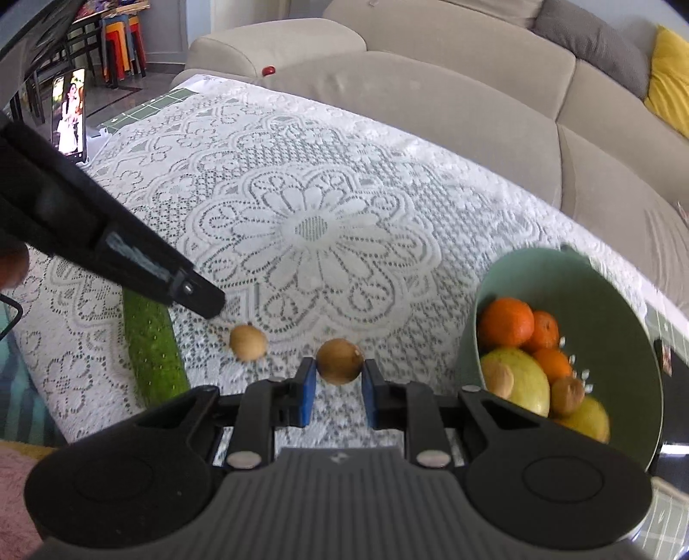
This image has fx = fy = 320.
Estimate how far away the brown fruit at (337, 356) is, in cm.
14.3
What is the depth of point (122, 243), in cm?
6.9
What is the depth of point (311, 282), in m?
0.282
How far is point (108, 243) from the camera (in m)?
0.065
